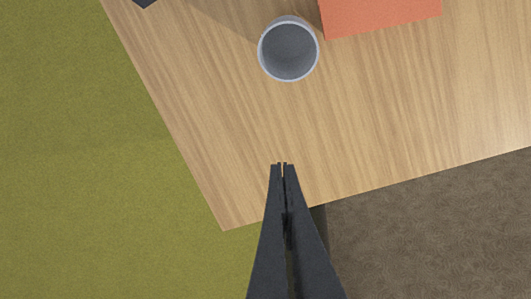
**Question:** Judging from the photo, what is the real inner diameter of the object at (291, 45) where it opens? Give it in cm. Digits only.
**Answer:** 5.2

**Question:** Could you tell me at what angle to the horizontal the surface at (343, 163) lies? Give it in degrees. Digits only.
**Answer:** 0

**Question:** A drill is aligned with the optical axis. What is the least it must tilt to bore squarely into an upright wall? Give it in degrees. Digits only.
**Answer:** 61

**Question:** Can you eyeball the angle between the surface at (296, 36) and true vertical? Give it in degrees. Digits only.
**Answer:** 90

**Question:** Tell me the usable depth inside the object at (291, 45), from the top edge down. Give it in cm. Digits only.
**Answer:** 5.1

